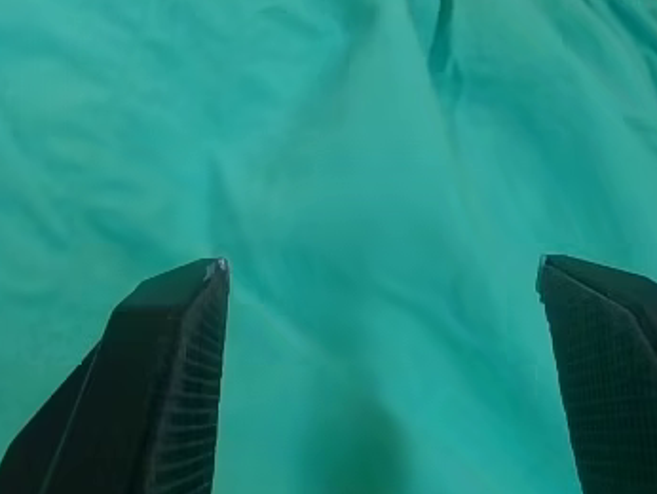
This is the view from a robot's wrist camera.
The spot at (335, 327) is at a depth of 15.9 centimetres.
The spot at (321, 329) is at a depth of 15.8 centimetres.
The spot at (6, 297) is at a depth of 14.6 centimetres.
The spot at (580, 323) is at a depth of 9.3 centimetres.
